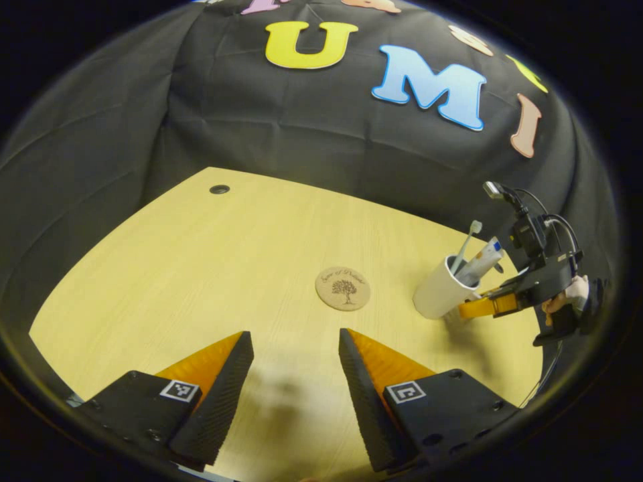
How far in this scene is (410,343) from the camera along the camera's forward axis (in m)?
0.303

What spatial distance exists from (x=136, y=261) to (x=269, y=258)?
0.266 m

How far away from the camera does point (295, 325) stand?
292 millimetres

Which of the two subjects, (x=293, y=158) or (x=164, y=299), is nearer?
(x=164, y=299)

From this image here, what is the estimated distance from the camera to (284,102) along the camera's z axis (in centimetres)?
60.2

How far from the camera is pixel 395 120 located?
596 mm

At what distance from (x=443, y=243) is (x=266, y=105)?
79.6 cm

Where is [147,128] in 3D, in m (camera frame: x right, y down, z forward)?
(-0.739, -0.573, 0.573)

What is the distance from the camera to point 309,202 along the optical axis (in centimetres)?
59.5

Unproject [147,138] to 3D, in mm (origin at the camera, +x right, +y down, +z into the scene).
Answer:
(-752, -533, 605)

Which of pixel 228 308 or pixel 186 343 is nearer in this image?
pixel 186 343

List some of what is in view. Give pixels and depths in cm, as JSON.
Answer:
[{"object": "coaster", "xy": [343, 288], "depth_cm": 36.4}, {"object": "bare wooden desk", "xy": [192, 281], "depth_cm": 30.0}, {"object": "cup", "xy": [440, 294], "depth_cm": 31.9}]

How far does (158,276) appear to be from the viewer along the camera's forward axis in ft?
0.927

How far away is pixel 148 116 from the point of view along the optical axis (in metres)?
0.534

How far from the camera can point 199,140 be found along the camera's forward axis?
0.706 metres

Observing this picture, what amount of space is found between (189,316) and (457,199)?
0.912 m

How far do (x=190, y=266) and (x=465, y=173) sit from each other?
2.967ft
